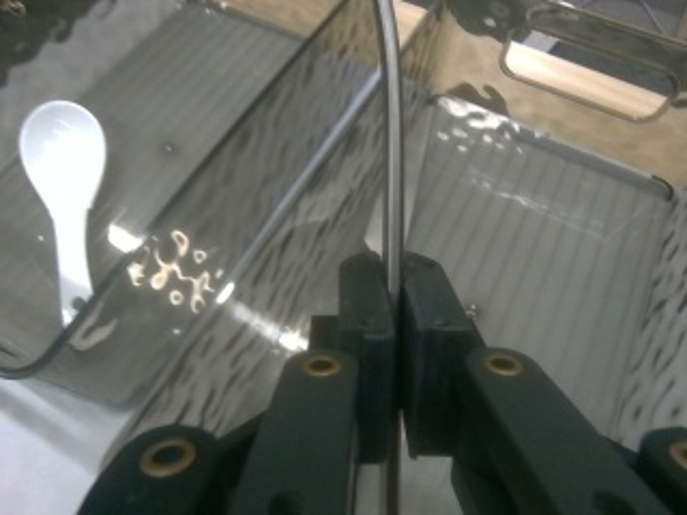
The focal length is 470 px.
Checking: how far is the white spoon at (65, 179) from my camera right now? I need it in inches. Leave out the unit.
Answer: 9.4
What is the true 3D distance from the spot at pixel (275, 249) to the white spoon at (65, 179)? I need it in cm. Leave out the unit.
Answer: 14.5
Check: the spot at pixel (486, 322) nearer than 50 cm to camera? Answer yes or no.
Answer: yes
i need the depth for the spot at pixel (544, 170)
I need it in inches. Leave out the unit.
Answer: 10.3
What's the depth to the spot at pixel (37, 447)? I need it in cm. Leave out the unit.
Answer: 19.6
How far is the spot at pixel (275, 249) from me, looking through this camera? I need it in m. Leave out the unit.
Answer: 0.165
